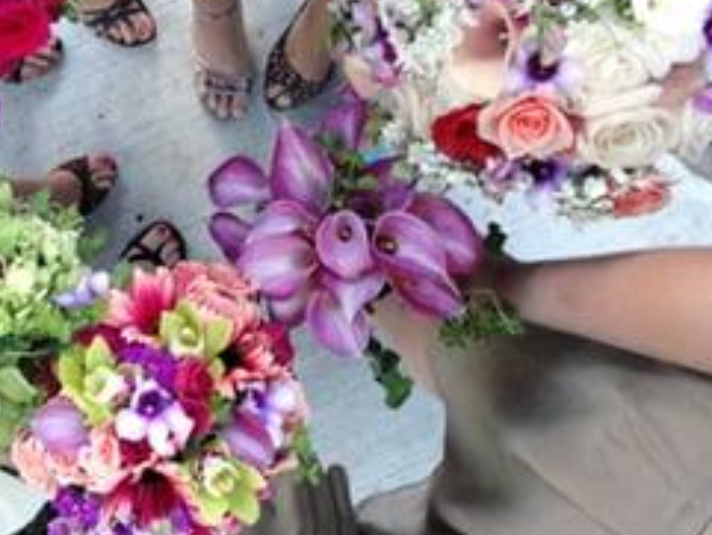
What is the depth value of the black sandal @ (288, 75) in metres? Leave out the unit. 2.21
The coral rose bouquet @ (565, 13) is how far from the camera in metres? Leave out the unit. 1.37
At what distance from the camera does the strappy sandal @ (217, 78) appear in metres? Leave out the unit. 2.21
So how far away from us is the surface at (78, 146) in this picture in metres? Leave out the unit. 2.24
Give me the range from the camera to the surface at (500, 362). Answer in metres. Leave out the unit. 1.55
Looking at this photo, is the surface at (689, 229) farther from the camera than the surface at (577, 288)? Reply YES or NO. YES
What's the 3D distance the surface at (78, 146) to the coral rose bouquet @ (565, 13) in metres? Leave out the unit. 0.94
